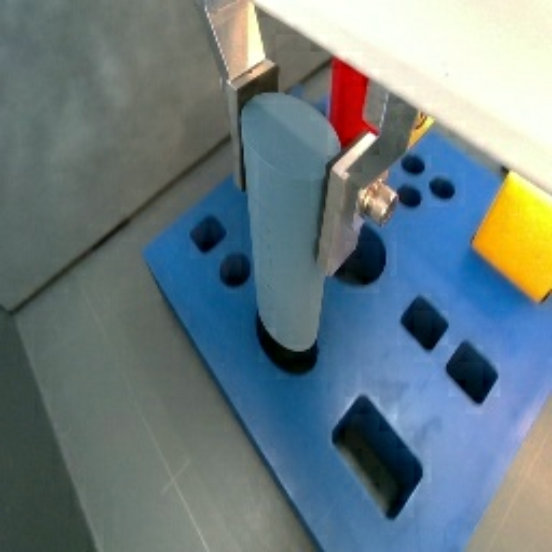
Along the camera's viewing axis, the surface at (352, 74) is 23.5 centimetres out.
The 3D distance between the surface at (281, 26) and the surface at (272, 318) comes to 29.4 centimetres.
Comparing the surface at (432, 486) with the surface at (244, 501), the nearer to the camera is the surface at (432, 486).
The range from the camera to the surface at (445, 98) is 6.7 centimetres.
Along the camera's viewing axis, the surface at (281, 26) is 37.2 centimetres out.
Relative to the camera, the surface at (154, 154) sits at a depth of 32.6 centimetres.
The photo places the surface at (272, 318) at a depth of 18.4 centimetres.
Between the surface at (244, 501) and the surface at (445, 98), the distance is 20.9 centimetres.
